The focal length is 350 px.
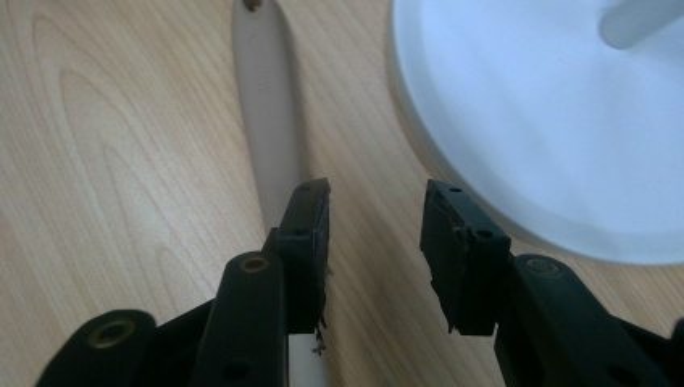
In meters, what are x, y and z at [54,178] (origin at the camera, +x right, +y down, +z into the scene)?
(-0.119, -0.006, 0.144)

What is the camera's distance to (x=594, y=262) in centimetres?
15.4

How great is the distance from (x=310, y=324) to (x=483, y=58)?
13.6 cm

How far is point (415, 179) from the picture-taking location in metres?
0.155

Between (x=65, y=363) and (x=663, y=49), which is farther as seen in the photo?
(x=663, y=49)

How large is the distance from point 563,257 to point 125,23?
0.221 m

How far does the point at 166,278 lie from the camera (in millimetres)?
142

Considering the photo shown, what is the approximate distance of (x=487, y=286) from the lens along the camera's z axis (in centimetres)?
7.5

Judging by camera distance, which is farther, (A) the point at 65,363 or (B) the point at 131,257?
(B) the point at 131,257

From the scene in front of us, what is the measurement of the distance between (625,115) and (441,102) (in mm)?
84

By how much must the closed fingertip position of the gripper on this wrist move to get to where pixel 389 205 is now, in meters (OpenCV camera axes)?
(0.012, -0.001, 0.040)

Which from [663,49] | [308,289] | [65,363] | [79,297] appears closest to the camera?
[65,363]

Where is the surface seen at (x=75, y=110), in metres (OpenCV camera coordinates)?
(-0.114, -0.035, 0.149)

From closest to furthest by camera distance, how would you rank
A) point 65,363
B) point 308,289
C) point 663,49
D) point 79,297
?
1. point 65,363
2. point 308,289
3. point 79,297
4. point 663,49

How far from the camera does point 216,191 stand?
14.8 centimetres

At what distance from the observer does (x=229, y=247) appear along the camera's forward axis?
0.145 metres

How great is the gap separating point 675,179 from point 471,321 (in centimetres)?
14.1

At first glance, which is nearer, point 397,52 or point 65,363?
point 65,363

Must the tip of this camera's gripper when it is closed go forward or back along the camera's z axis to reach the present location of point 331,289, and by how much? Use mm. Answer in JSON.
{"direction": "forward", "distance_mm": 33}

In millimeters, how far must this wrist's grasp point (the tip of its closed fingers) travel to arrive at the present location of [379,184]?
43

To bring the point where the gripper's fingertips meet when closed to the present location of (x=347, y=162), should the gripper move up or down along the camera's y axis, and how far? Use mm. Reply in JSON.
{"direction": "up", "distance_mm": 20}

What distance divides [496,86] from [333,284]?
11.1 cm

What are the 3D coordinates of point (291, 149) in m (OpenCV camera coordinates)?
(-0.021, -0.018, 0.147)

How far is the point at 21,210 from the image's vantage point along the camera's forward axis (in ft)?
0.465

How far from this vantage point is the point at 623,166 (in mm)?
151

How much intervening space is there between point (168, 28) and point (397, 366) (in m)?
0.178

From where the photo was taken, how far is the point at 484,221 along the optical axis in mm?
79
